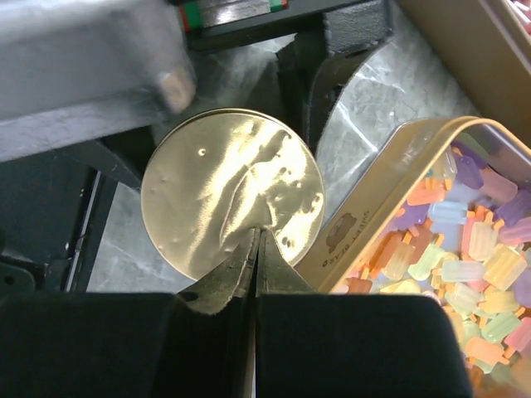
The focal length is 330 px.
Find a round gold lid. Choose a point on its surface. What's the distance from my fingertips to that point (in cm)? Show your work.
Where the fingertips would meet: at (260, 237), depth ≈ 14.9 cm
Round gold lid: at (233, 172), depth ≈ 14.0 cm
Forward = object depth − fingertip depth = 14.0 − 14.9 = -0.9 cm
Right of the fingertips ≈ -1.1 cm
Down from the fingertips ≈ -2.9 cm
Distance = √(forward² + right² + down²) = √((-0.9)² + (-1.1)² + (-2.9)²) = 3.2 cm
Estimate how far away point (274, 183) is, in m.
0.143
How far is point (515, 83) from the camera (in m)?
0.170
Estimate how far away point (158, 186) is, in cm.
13.8
